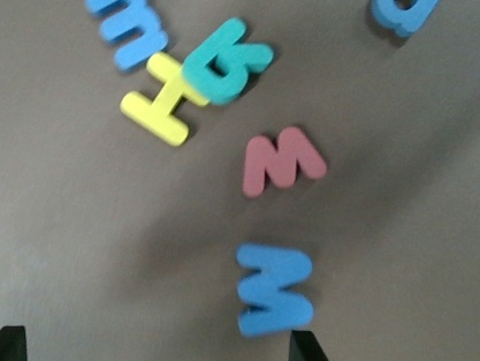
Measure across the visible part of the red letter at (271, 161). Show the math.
True size ~ 3.1 cm
Edges: (243, 170), (315, 149)
Apparent size = sqrt((315 - 243)**2 + (170 - 149)**2) = 75 px
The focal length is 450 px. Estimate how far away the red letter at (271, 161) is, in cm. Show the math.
Depth = focal length * true size / apparent size = 450 * 3.1 / 75 = 18.6 cm
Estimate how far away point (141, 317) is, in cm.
19.8
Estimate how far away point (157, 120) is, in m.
0.190
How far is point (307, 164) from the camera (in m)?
0.188
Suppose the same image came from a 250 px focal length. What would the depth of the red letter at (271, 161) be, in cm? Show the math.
Depth = focal length * true size / apparent size = 250 * 3.1 / 75 = 10.3 cm
